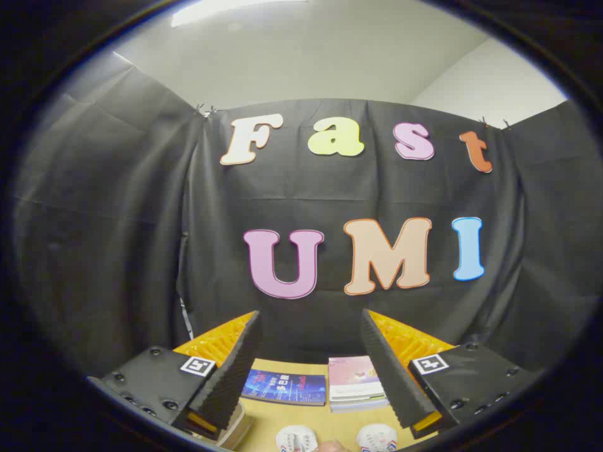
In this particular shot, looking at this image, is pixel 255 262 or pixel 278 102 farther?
pixel 278 102

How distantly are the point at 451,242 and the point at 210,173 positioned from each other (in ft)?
3.756

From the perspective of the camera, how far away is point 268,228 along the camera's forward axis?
2.677ft

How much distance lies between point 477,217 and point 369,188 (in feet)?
1.685

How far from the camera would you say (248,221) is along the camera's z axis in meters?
0.839

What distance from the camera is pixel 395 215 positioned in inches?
28.61

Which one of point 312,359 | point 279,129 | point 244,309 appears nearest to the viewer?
point 312,359

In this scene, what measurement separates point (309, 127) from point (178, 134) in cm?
73.3

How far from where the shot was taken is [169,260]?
2.551ft

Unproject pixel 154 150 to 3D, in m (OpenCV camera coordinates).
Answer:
(-0.726, -0.426, 0.753)

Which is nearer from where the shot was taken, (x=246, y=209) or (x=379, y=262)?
(x=379, y=262)

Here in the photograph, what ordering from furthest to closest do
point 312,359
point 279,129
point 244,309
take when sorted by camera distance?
point 279,129 > point 244,309 > point 312,359

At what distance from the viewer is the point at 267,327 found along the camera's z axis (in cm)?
72.5

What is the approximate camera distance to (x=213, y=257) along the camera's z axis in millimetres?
822

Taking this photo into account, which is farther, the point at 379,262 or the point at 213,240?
the point at 213,240

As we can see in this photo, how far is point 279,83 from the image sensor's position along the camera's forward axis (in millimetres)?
1493

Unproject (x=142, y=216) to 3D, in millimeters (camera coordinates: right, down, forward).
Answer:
(-677, -56, 684)

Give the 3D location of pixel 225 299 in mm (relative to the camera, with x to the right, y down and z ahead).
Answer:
(-325, 348, 778)

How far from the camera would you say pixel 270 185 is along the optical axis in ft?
2.798

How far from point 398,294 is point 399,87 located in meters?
2.345

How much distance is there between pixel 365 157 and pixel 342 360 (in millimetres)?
851

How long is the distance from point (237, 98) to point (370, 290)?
1957 mm

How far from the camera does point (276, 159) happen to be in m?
0.880
